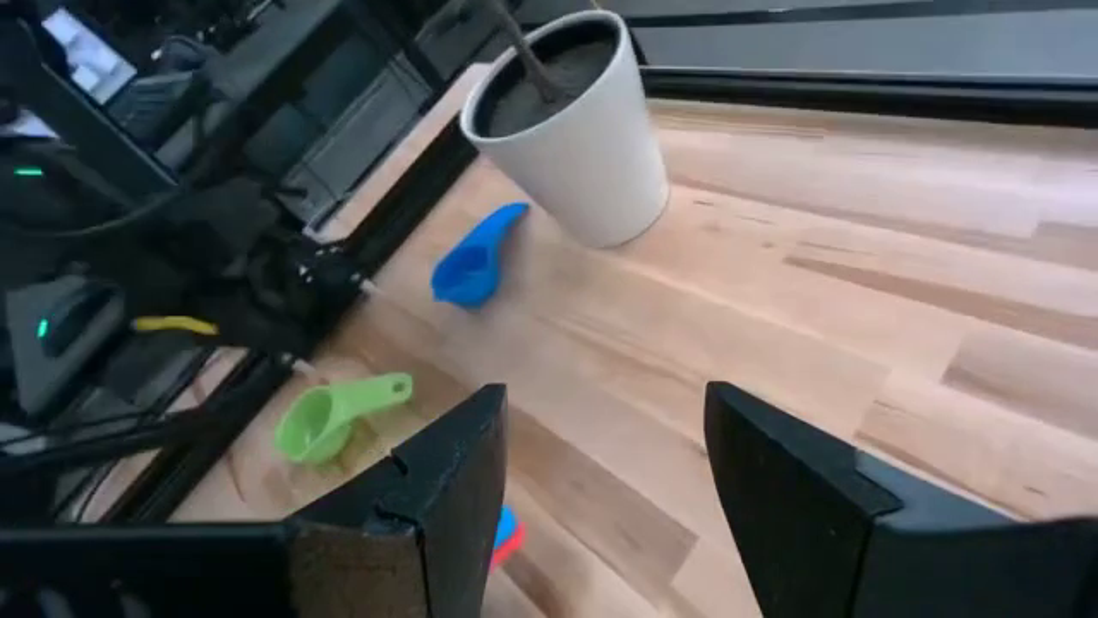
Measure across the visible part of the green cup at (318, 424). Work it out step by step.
Physical span ≈ 11.2 cm
Edge pixels: (282, 452), (382, 376)
Span in pixels = sqrt((382 - 282)^2 + (452 - 376)^2) = 126 px
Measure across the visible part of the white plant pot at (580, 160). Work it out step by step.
Physical span ≈ 11.0 cm
Edge pixels: (525, 191), (639, 77)
Span in pixels = sqrt((639 - 525)^2 + (191 - 77)^2) = 161 px
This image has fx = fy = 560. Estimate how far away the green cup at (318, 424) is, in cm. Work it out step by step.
Depth = focal length * physical span / span in pixels = 560 * 11.2 / 126 = 49.8 cm
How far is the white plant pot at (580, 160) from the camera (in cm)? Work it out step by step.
Depth = focal length * physical span / span in pixels = 560 * 11.0 / 161 = 38.3 cm
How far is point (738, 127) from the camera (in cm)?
46.8
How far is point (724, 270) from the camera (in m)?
0.394
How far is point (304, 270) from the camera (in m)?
0.588
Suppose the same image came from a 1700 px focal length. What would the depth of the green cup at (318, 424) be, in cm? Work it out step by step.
Depth = focal length * physical span / span in pixels = 1700 * 11.2 / 126 = 151.1 cm
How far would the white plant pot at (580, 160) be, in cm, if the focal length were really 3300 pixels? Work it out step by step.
Depth = focal length * physical span / span in pixels = 3300 * 11.0 / 161 = 225.5 cm
